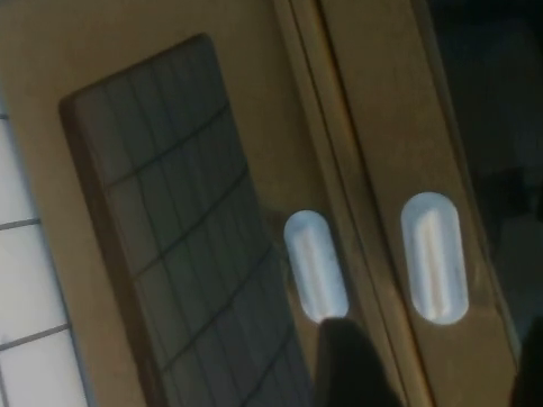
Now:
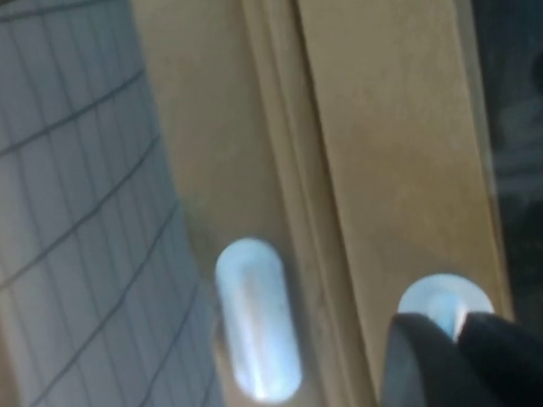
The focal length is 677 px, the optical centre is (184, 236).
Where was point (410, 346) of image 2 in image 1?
on the gripper
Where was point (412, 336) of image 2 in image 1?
on the gripper
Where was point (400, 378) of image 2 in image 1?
on the gripper
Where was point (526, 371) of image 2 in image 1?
on the gripper
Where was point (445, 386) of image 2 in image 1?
on the gripper
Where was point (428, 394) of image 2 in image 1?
on the gripper
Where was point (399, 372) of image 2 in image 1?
on the gripper
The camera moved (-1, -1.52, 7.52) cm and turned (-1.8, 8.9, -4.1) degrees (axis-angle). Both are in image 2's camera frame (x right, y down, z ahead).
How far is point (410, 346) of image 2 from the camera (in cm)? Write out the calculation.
Match in image 1: it moves with the camera, so can't triangulate
Estimated depth ~ 10.5 cm
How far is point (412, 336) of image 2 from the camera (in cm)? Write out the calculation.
Match in image 1: it moves with the camera, so can't triangulate
Estimated depth ~ 10.7 cm
